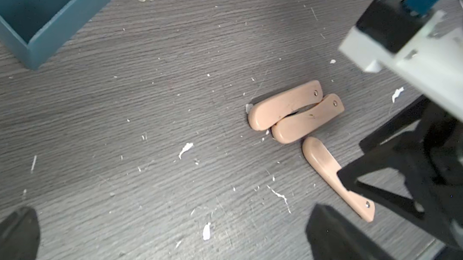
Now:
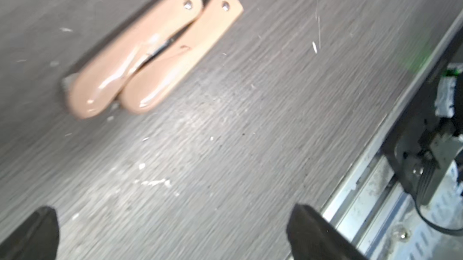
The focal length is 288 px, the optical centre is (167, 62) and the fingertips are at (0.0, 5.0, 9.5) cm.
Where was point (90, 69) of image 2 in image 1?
[264, 104]
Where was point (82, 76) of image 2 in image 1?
[260, 106]
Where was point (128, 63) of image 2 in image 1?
[281, 111]
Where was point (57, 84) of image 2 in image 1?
[243, 105]
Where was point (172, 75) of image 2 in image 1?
[302, 128]
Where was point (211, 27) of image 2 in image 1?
[326, 111]
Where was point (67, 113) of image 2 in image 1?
[245, 123]
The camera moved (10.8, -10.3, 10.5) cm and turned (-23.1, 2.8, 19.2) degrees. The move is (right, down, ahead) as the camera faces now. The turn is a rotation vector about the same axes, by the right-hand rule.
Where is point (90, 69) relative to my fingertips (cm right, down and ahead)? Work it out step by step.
Same point in image 1: (264, 104)
Lens distortion: small
Without the rotation = (264, 104) rotated by (23.1, -2.8, -19.2) degrees = (241, -45)
Shift in x = 241 − 90 = 151 px
Pixels from centre = 241 − 167 = 74 px
Depth = (focal length × move right − pixels from centre × move ahead) / shift = (288 × 10.8 − 74 × 10.5) / 151 = (3110.4 − 777) / 151 = 2333.4 / 151 = 15.5 cm
Right of the camera = (x − centre x) × depth / focal length = (90 − 167) × 15.5 / 288 = -4.1 cm
Down from the camera = (y − centre y) × depth / focal length = (69 − 62) × 15.5 / 288 = 0.4 cm
From the fingertips = (right, down, depth) − fingertips = (-4.1, 0.4, 15.5) − (0.0, 5.0, 9.5) = (-4.1, -4.6, 6.0) cm
Between the fingers? no
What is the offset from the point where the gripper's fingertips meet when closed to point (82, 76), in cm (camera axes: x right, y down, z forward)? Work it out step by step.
Same point in image 1: (260, 106)
Lens distortion: small
Without the rotation = (260, 106) rotated by (23.1, -2.8, -19.2) degrees = (238, -42)
Shift in x = 238 − 82 = 156 px
Pixels from centre = 238 − 167 = 71 px
Depth = (focal length × move right − pixels from centre × move ahead) / shift = (288 × 10.8 − 71 × 10.5) / 156 = (3110.4 − 745.5) / 156 = 2364.9 / 156 = 15.2 cm
Right of the camera = (x − centre x) × depth / focal length = (82 − 167) × 15.2 / 288 = -4.5 cm
Down from the camera = (y − centre y) × depth / focal length = (76 − 62) × 15.2 / 288 = 0.7 cm
From the fingertips = (right, down, depth) − fingertips = (-4.5, 0.7, 15.2) − (0.0, 5.0, 9.5) = (-4.5, -4.3, 5.7) cm
Between the fingers? no
